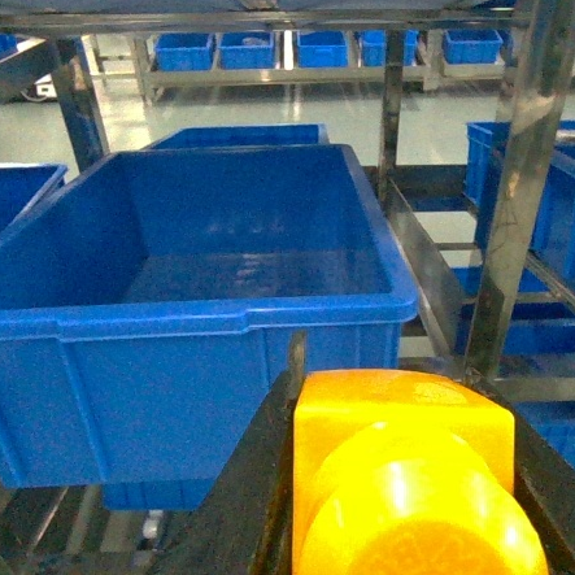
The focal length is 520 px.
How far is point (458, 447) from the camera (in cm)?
7.0
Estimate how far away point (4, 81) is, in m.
0.880
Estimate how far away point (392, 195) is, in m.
1.095
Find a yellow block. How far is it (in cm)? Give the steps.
Position in the image: (403, 460)
Endpoints: (292, 472), (513, 472)
Size in pixels = 513 - 292 = 221 px
Real size ~ 3.0 cm
Depth = focal length * real size / size in pixels = 520 * 3.0 / 221 = 7.1 cm
